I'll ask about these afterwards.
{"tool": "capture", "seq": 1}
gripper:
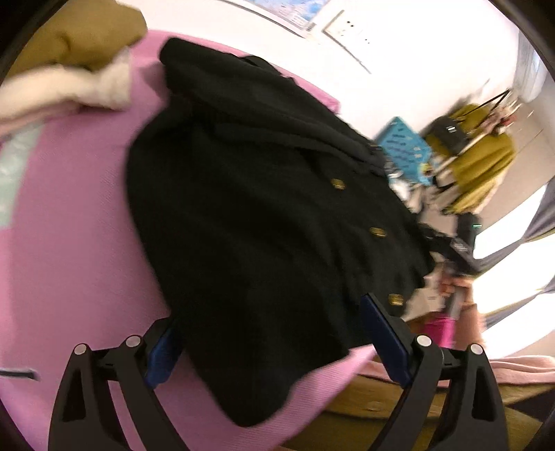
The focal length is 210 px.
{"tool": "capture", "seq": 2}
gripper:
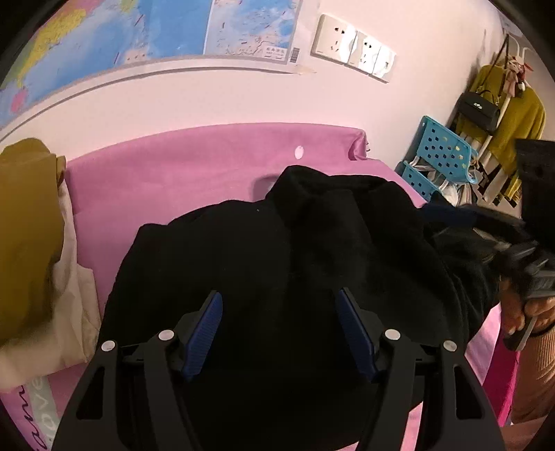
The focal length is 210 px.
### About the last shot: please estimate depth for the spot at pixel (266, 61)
The spot at pixel (266, 61) sits about 23.7 cm away.

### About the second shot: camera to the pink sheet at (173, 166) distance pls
Close to 27.2 cm.

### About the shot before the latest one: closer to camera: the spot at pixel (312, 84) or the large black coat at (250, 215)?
The closer one is the large black coat at (250, 215).

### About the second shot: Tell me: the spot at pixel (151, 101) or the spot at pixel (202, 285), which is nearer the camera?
The spot at pixel (202, 285) sits closer.

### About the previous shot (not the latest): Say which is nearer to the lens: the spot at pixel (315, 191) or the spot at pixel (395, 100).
The spot at pixel (315, 191) is nearer the lens.

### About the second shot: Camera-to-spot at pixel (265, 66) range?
About 24.5 cm from the camera.

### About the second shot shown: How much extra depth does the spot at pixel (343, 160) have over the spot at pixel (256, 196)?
The gap is 18.6 cm.

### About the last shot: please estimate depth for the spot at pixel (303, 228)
Maybe 17.0 cm.

